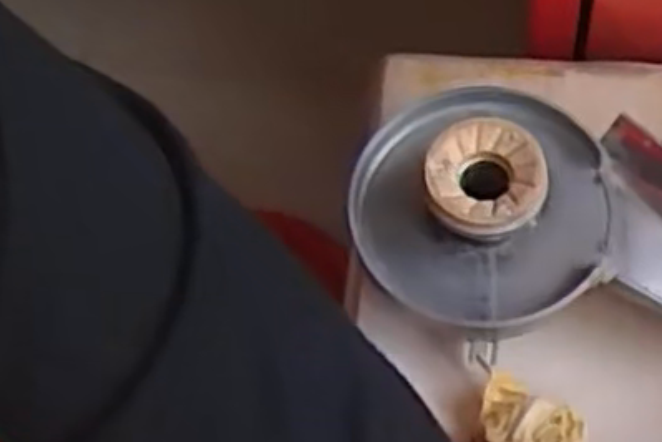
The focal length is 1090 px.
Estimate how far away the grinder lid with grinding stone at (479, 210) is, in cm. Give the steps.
Endpoints: (382, 289), (587, 131)
Actual size ≈ 23.5 cm
Size in pixels = √((587 - 382)² + (289 - 131)²) = 259 px
Depth = focal length · actual size / size in pixels = 1090 · 23.5 / 259 = 98.9 cm
